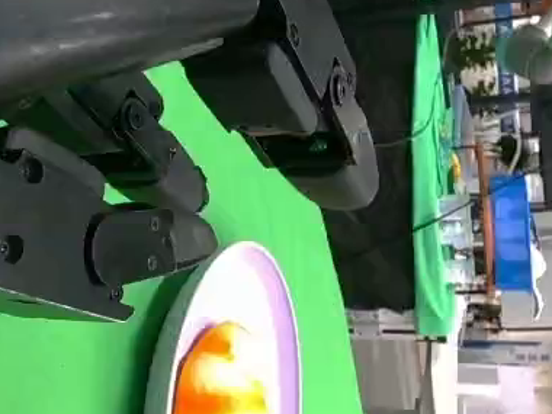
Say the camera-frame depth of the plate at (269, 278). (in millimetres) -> 405 millimetres
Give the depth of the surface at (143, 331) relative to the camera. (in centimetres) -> 28.8 centimetres
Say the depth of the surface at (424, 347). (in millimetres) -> 1299 millimetres
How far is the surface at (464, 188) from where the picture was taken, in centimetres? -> 152.6 centimetres
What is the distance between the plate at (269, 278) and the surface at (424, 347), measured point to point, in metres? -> 0.992 metres
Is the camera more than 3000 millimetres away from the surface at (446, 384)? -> nope
